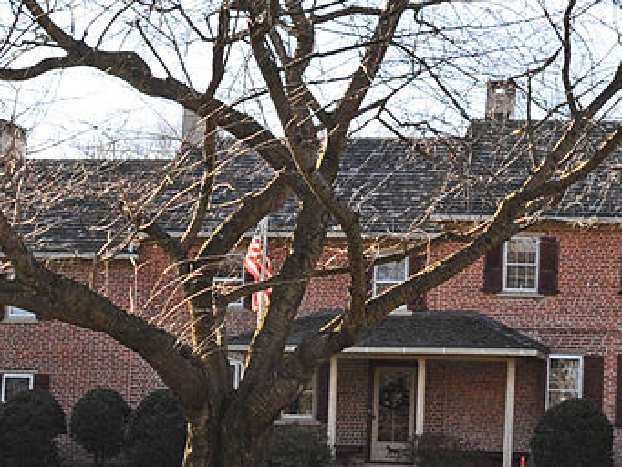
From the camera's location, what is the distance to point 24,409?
27280mm

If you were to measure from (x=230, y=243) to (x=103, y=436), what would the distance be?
14110 millimetres

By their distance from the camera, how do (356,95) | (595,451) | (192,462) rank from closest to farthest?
1. (356,95)
2. (192,462)
3. (595,451)

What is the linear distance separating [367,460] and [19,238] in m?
18.3

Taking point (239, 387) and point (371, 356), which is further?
point (371, 356)

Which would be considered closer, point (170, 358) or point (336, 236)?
point (170, 358)

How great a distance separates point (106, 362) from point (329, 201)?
20.3 metres

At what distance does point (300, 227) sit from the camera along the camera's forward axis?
14675mm

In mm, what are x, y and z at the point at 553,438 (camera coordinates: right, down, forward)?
(4521, 3830, 25440)

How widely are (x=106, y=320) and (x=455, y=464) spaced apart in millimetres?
14289

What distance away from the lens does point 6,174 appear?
1408 centimetres

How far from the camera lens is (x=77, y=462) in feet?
97.6

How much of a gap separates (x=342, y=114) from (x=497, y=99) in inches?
54.0

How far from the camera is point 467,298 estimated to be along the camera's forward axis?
96.2 feet

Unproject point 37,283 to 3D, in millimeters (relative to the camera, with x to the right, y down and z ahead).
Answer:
(-2490, 459, 12813)

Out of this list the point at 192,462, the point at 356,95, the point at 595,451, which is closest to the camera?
the point at 356,95

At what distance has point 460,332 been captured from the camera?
27.8 meters

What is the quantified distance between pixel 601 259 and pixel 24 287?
17.9 m

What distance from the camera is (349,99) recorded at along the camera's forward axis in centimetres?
1206

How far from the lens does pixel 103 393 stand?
92.4ft

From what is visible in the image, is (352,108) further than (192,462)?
No

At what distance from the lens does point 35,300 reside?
13.0 meters

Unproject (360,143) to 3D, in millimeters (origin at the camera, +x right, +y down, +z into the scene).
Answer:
(1005, -1835, 28033)
